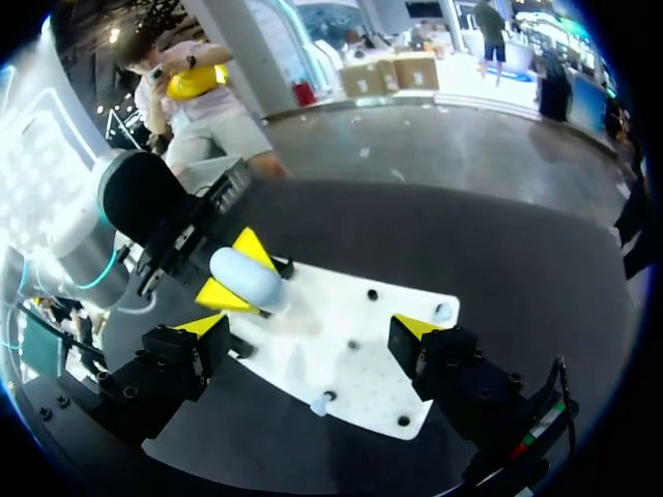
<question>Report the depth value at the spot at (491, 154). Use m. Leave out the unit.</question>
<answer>1.23</answer>
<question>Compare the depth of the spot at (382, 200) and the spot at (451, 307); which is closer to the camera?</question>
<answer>spot at (451, 307)</answer>
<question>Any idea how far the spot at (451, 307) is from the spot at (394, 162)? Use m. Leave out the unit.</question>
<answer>1.58</answer>
